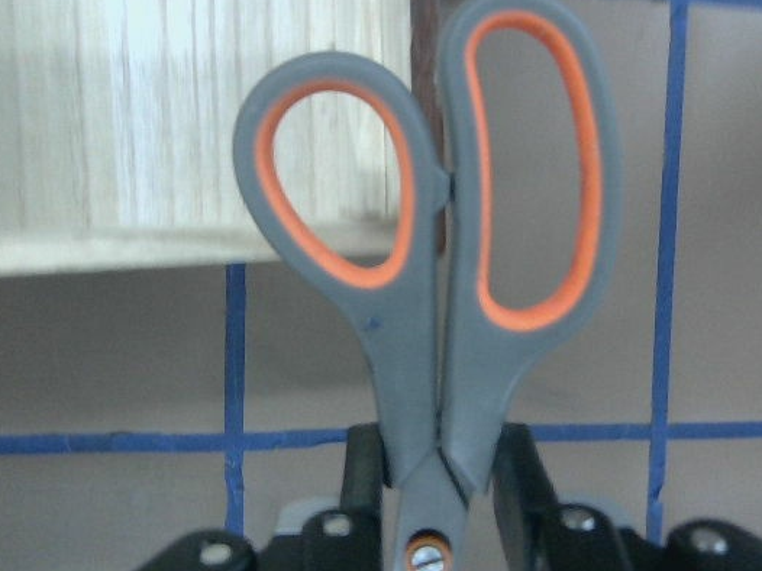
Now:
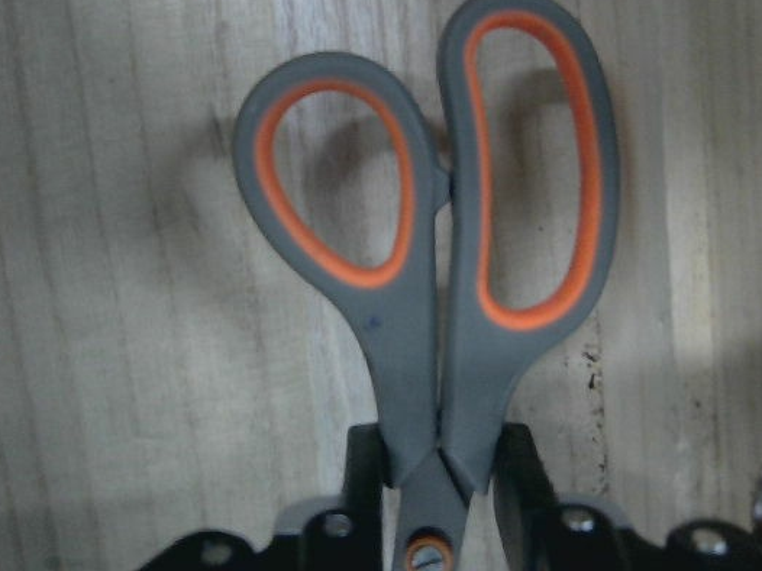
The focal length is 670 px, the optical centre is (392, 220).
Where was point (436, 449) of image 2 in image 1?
moved
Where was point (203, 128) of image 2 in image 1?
out of view
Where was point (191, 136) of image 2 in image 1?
out of view
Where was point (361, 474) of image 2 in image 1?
on the gripper
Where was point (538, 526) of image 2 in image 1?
on the gripper
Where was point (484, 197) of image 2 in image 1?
moved
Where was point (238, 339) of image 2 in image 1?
out of view
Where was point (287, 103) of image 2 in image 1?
moved
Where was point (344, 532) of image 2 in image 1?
on the gripper
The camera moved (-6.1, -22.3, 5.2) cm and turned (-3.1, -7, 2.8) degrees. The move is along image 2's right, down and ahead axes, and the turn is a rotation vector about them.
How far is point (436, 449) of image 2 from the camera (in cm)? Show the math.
Same point in image 1: it moved, so can't triangulate
Depth by eye ≈ 14.1 cm
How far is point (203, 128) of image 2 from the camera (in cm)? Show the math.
Same point in image 1: out of view, so can't triangulate
Depth by eye ≈ 16.2 cm
